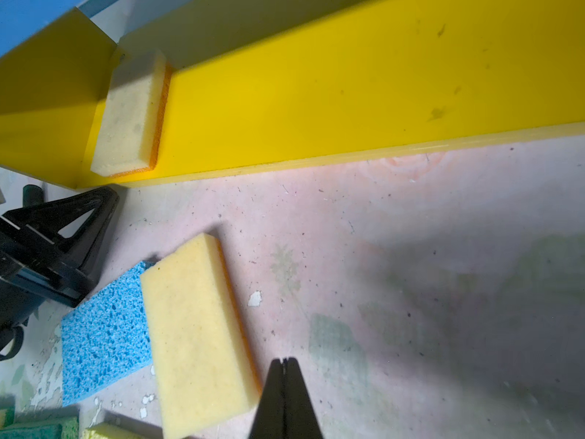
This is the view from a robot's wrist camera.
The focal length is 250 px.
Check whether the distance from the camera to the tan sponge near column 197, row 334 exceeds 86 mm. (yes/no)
yes
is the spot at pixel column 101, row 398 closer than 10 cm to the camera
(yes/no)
no
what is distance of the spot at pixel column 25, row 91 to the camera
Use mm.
around 235 mm
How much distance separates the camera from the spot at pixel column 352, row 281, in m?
around 0.16 m
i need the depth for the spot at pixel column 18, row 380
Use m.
around 0.26 m
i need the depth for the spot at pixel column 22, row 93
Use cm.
around 23 cm
